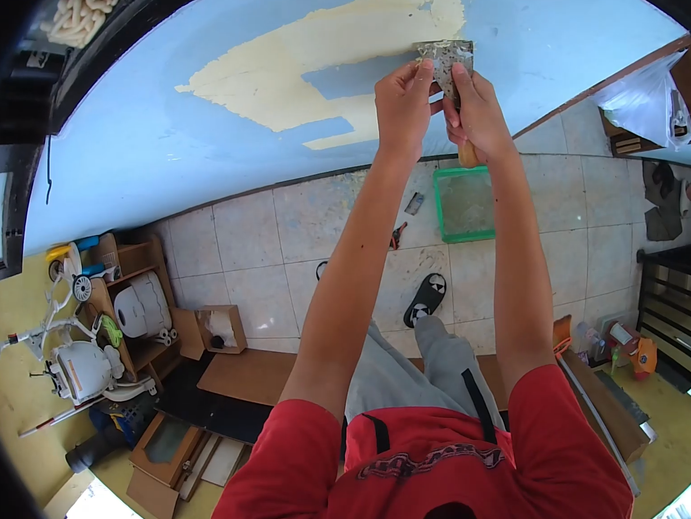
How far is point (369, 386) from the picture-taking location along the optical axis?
0.599 metres

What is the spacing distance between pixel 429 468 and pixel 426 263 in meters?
1.089

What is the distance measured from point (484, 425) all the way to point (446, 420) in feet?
0.252

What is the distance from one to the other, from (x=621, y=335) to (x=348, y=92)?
1749 millimetres

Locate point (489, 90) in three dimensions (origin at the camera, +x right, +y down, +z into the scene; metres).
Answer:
(0.160, -0.200, 0.246)

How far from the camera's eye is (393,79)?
0.866 feet

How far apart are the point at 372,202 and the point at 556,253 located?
52.17 inches

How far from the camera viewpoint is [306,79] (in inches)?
13.15

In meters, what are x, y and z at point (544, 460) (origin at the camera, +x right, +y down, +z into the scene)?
(0.176, 0.192, 0.154)

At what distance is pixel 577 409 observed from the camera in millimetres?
170

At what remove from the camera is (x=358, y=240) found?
290 mm

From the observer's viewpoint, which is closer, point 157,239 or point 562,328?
point 562,328

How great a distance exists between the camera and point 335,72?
32.1cm

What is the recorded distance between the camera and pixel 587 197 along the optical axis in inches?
40.05

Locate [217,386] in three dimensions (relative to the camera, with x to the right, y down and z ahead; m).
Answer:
(-0.703, 0.664, 1.252)

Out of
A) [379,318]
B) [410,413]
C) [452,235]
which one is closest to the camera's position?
[410,413]

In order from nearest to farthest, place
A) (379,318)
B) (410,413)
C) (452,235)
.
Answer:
(410,413) → (452,235) → (379,318)

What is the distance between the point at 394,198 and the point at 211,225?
1.461 m

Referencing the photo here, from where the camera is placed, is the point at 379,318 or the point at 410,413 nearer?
the point at 410,413

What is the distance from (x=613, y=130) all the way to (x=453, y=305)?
54.98 inches

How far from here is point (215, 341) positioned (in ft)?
5.213

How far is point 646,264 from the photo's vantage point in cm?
95.9
